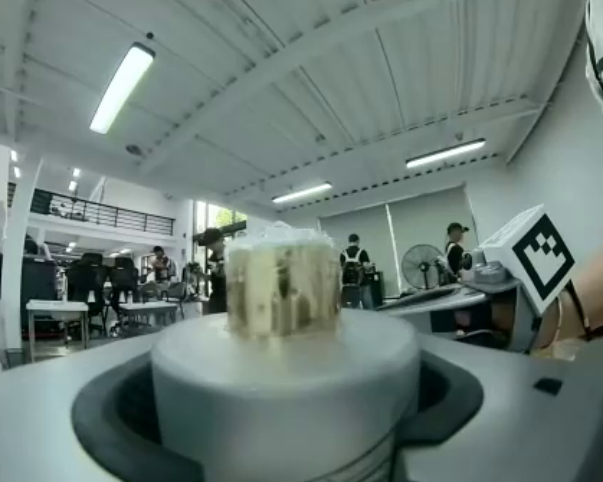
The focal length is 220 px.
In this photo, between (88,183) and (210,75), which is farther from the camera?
(88,183)

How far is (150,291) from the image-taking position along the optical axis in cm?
335.7

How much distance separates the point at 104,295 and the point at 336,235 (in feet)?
16.723

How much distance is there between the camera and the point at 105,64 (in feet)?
3.825

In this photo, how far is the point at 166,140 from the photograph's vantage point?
7.957 ft

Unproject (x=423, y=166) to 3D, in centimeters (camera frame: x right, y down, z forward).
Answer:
(262.7, -155.0, 420.3)

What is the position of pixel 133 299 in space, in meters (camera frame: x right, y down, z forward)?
(-2.490, 0.933, 2.700)

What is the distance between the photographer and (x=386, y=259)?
16.764ft

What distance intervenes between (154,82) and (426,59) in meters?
2.785

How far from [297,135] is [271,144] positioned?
0.414m

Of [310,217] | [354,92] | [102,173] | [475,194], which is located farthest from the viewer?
[310,217]

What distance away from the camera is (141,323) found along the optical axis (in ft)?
9.691

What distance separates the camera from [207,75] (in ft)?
5.444

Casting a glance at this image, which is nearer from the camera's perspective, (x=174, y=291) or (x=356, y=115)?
(x=356, y=115)

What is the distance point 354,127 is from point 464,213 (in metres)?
3.502

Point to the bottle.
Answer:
(287, 374)

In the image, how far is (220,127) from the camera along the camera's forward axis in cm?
246.2

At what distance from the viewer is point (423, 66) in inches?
69.14
